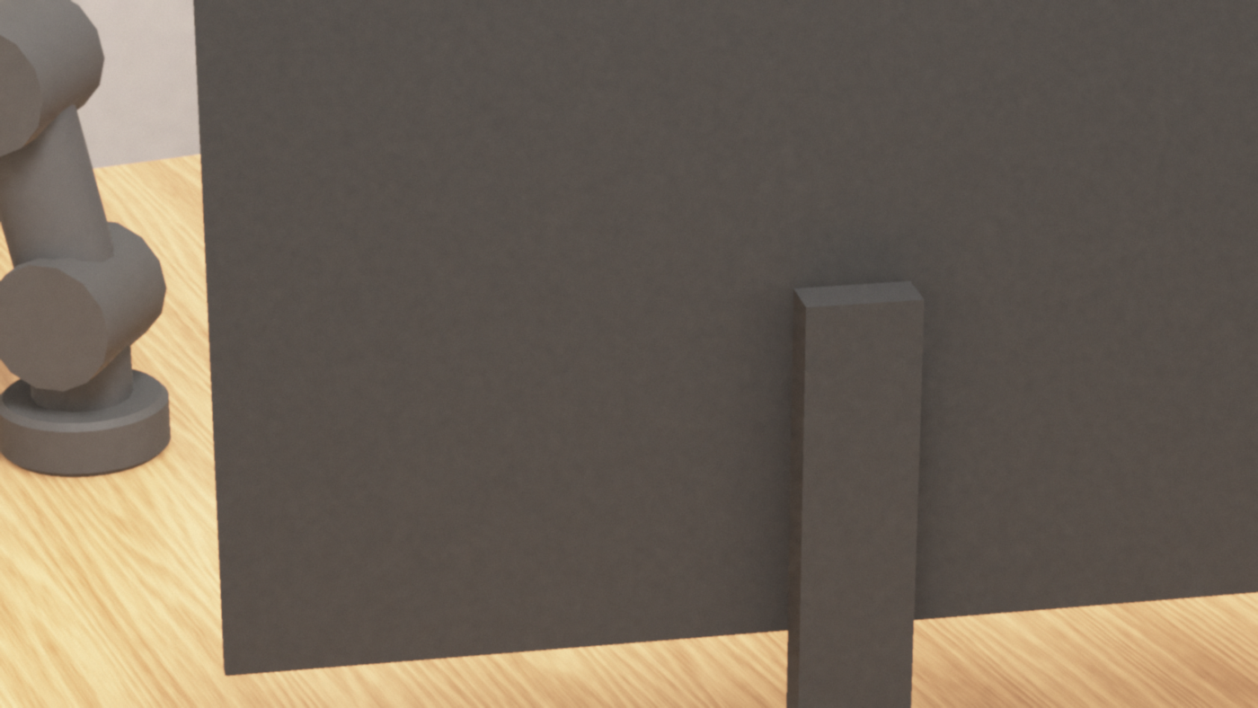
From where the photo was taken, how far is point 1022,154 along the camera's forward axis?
1.638m

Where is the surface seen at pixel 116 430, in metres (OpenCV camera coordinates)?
(-0.306, 0.046, 2.138)

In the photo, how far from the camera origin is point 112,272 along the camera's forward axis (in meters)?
2.132

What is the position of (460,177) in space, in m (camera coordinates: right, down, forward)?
(-0.075, -0.078, 1.593)

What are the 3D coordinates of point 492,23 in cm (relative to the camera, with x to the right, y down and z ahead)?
(-6.0, -14.5, 157.0)

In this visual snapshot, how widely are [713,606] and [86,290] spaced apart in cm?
56.6

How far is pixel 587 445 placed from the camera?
165.1cm

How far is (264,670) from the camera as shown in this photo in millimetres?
1662

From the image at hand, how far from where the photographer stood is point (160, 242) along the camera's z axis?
254.0cm

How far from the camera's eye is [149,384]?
2192 mm

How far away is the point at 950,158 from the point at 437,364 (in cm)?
25.1

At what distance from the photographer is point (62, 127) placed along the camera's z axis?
2105mm

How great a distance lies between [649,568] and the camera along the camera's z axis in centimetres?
167.9

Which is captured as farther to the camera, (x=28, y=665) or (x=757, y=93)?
(x=28, y=665)

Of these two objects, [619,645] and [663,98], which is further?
[619,645]

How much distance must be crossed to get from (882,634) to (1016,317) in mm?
162

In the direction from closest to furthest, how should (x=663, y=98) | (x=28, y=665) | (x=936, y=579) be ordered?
(x=663, y=98) → (x=936, y=579) → (x=28, y=665)

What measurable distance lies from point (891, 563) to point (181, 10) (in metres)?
3.372

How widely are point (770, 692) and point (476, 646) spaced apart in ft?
0.829

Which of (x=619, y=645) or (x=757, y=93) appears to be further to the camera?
(x=619, y=645)

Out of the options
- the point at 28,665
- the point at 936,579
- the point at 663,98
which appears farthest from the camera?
the point at 28,665

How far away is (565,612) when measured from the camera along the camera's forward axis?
1.679 meters

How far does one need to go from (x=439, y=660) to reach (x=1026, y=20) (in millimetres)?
516
